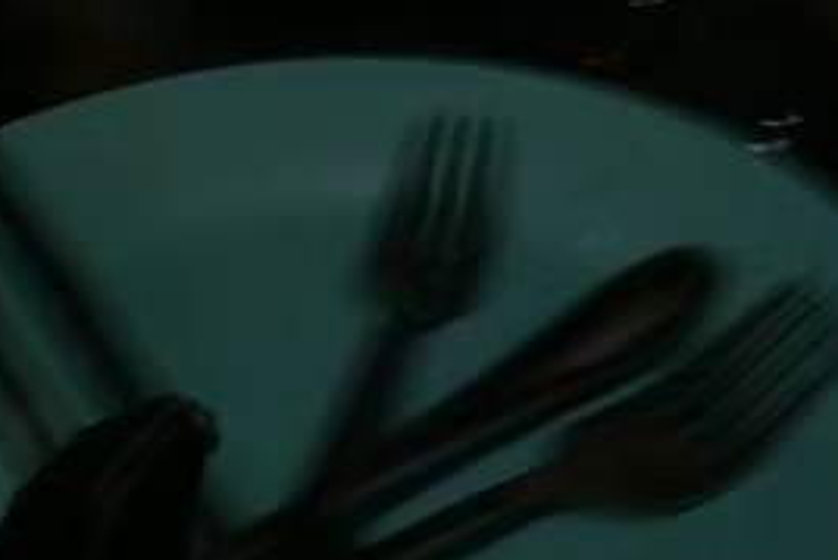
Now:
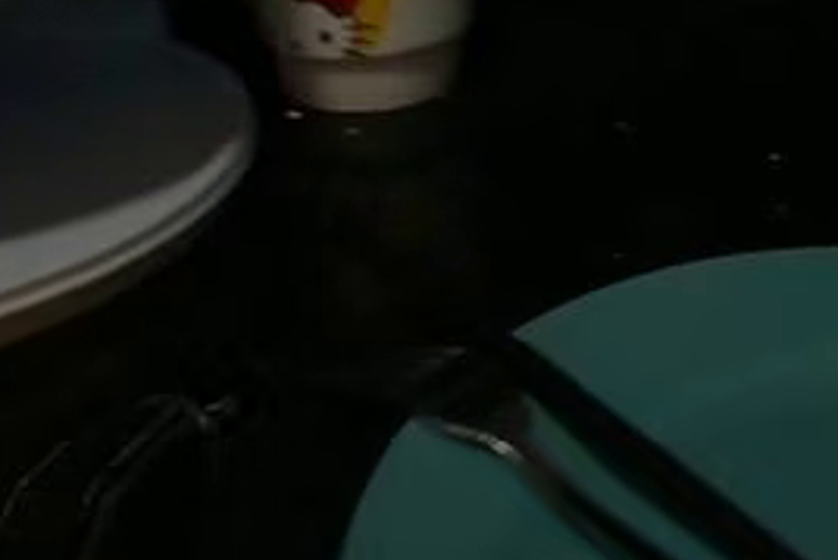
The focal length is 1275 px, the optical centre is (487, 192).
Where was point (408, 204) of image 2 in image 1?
out of view
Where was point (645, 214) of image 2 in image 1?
[274, 19]
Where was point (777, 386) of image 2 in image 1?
[265, 205]
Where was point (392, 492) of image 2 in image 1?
out of view
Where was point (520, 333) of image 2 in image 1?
out of view
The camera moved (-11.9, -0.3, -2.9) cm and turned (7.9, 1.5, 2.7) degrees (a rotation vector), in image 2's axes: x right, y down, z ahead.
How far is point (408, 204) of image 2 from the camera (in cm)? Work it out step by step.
Match in image 1: out of view, so can't triangulate
Estimated depth ≈ 40.3 cm
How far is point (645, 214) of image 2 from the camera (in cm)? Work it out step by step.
Match in image 1: (274, 19)
Lens distortion: small
Without the rotation = (274, 19) rotated by (-7.9, -1.5, -2.7) degrees = (238, 206)
Parallax in x = 238 - 645 = -407 px
Pixels from centre = 238 - 487 = -249 px
Depth = (focal length * move right - pixels from centre * move ahead) / parallax = (1275 * (-11.9) - (-249) * (-2.9)) / (-407) = (-15172.5 - 722.1) / (-407) = -15894.6 / (-407) = 39.1 cm
